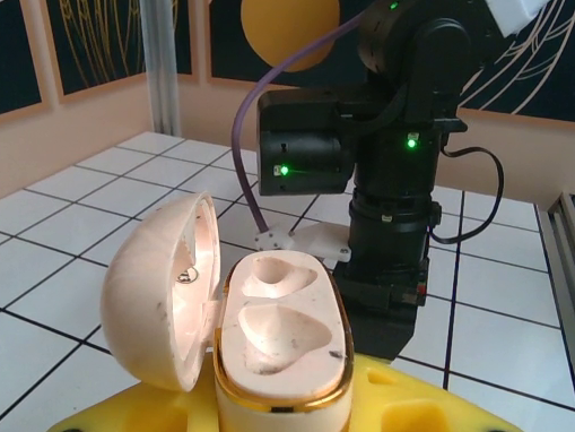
> What distance is the open cream charging case at 278,336 from the camera at? Tell me briefly.
Roughly 7.4 centimetres from the viewpoint.
> Does point 301,318 or point 5,286 sit farther from the camera? Tell me briefly.
Point 5,286, by depth.
> Which is nearest the camera out of point 357,94 and point 301,70? Tell me briefly.
I'd say point 357,94.
> How far off is point 560,145 from whoever took this picture? Tell me briefly.
Looks like 68.7 centimetres.
> Compare the depth of point 363,322 and point 246,69; which is closer to the camera? Tell me briefly.
Point 363,322 is closer.
> Length of the straight line joining the open cream charging case at 278,336 and point 560,145? Tell me briefly.
I get 75.0 centimetres.
> Please determine how far apart point 5,286 and point 363,322 are. Tell me briefly.
About 36.3 centimetres.
